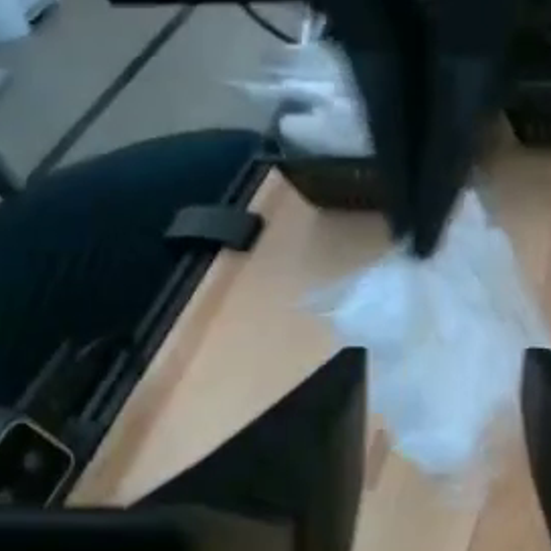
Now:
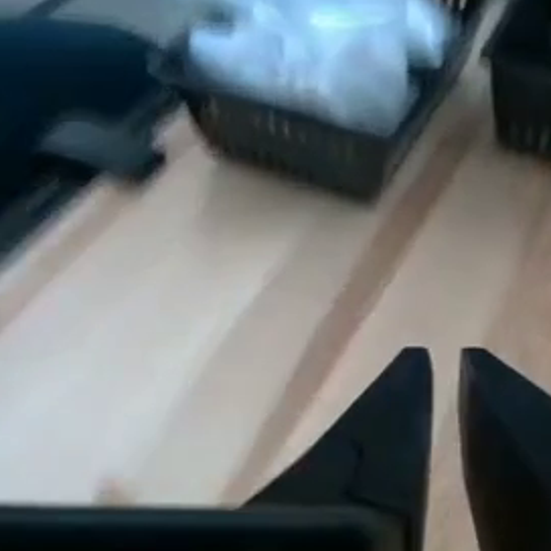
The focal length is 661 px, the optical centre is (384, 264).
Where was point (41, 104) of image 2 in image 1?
[161, 199]
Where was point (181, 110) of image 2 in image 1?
[268, 179]
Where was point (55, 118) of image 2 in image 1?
[177, 209]
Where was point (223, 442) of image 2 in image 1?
hidden
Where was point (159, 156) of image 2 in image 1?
[257, 218]
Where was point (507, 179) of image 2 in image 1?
[533, 168]
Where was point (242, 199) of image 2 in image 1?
[329, 236]
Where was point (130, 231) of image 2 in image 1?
[253, 281]
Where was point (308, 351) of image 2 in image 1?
hidden
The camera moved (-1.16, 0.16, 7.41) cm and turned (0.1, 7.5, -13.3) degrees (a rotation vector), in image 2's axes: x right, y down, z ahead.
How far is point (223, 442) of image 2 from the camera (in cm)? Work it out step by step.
Same point in image 1: hidden, so can't triangulate
Depth ≈ 22.0 cm
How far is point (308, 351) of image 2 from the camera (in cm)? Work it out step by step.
Same point in image 1: hidden, so can't triangulate
Depth ≈ 24.5 cm
